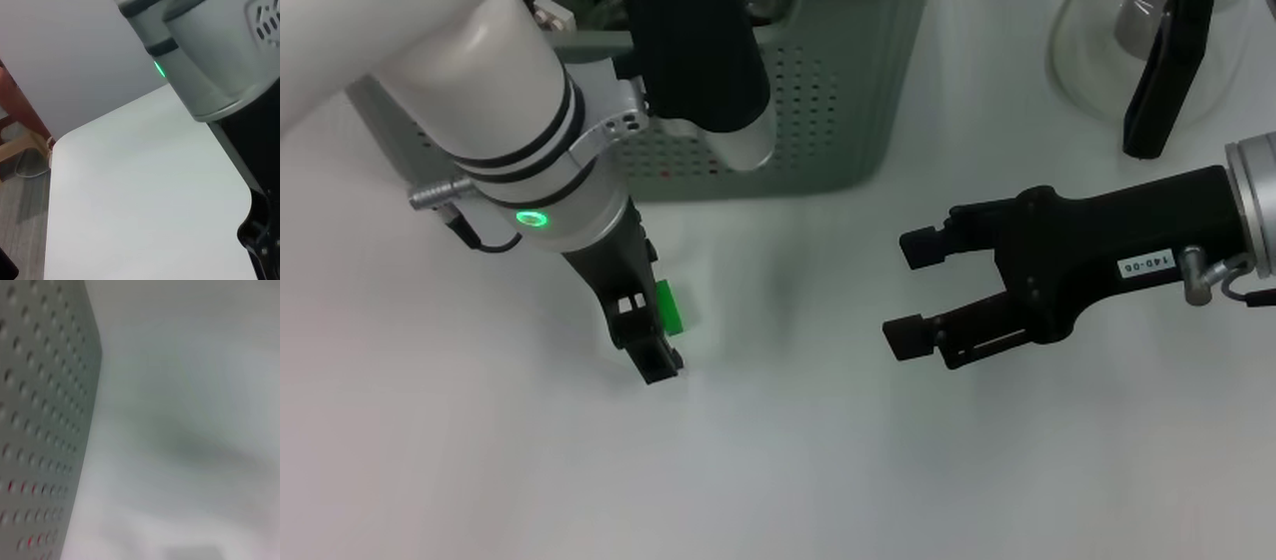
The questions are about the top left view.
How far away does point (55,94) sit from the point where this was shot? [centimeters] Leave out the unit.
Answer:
85.9
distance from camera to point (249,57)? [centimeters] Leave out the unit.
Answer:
23.0
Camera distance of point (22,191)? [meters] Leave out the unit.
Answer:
2.275
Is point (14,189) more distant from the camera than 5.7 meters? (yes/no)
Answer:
no
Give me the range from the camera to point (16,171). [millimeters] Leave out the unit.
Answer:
2444
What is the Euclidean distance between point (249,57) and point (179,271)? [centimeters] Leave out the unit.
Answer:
25.6
